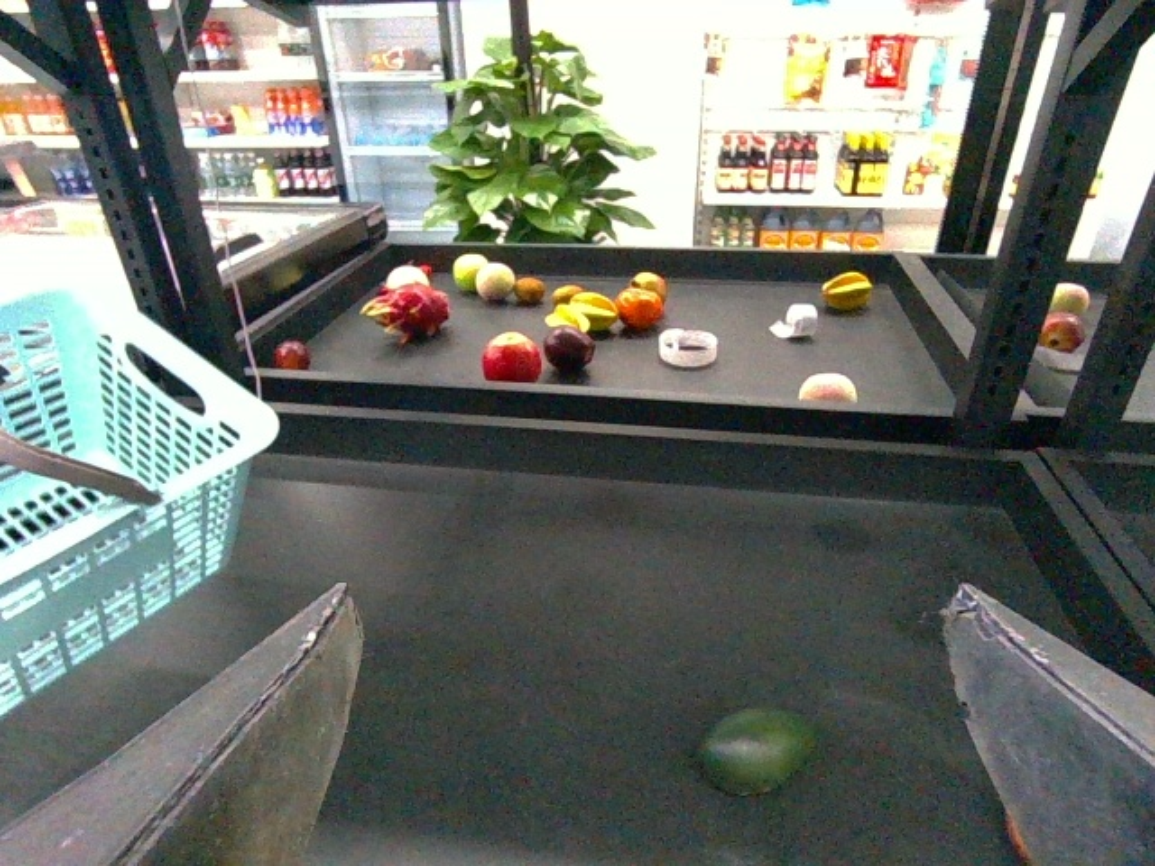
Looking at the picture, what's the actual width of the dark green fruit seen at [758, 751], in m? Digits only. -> 0.061
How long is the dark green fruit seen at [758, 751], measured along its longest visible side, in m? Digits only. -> 0.086
